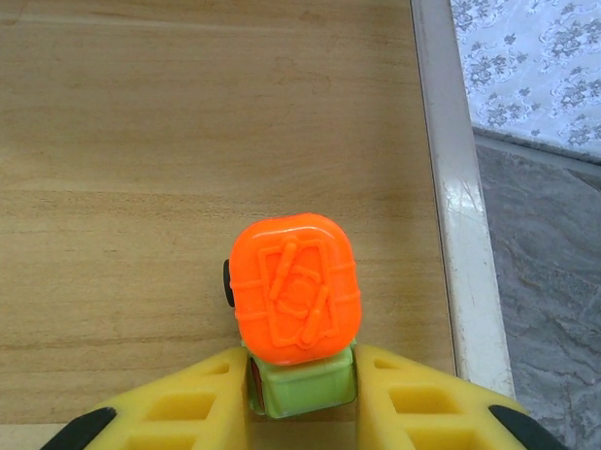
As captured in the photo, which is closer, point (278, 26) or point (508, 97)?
point (278, 26)

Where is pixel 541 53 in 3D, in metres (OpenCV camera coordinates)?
(0.268, -0.191, 0.419)

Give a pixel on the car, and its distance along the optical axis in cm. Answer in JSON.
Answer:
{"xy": [294, 286], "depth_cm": 7.4}

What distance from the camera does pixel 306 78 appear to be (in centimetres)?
13.9

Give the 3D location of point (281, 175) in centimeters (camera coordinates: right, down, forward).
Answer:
(-0.6, -1.6, 12.5)

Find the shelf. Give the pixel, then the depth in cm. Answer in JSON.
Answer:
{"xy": [131, 136], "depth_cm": 12.6}

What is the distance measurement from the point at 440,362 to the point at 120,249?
100 mm

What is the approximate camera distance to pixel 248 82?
5.36 inches

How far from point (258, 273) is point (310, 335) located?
0.60 inches

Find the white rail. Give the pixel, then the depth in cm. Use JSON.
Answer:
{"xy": [450, 184], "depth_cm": 10.1}

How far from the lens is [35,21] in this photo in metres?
0.137

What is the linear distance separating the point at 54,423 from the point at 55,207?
6.1 centimetres

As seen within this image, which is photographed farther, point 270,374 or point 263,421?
point 263,421

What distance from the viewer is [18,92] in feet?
0.419

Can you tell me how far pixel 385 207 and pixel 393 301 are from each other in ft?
0.100

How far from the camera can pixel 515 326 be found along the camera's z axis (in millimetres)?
452

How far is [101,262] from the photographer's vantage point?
11.2cm

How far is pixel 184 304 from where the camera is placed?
0.110m

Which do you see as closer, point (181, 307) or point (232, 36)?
point (181, 307)

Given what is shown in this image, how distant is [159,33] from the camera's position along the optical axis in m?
0.140
